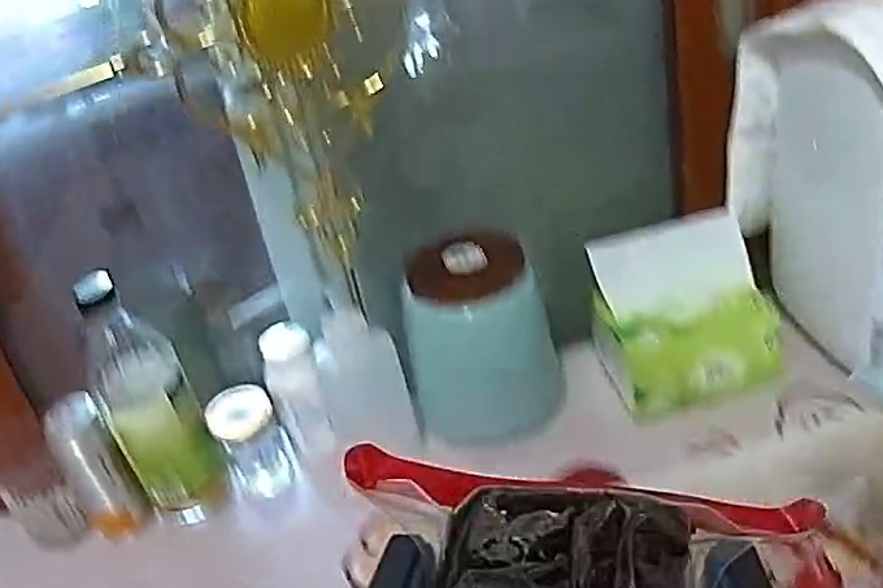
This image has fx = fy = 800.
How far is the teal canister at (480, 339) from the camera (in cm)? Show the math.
Actual size ~ 16.0 cm
Endpoints: (462, 231), (498, 443)
Size in the image = sqrt((498 - 462)**2 + (443 - 231)**2) = 215 px
Distance from the camera = focal length * actual size / size in the image = 800 * 16.0 / 215 = 59.5 cm
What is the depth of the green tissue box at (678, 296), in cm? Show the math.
Actual size ~ 14.3 cm
Endpoints: (659, 225), (707, 404)
Size in the image = sqrt((707 - 659)**2 + (404 - 225)**2) = 185 px
Distance from the camera = focal length * actual size / size in the image = 800 * 14.3 / 185 = 61.8 cm
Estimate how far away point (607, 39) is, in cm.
59.2
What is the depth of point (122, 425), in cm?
50.4
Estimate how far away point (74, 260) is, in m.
0.529
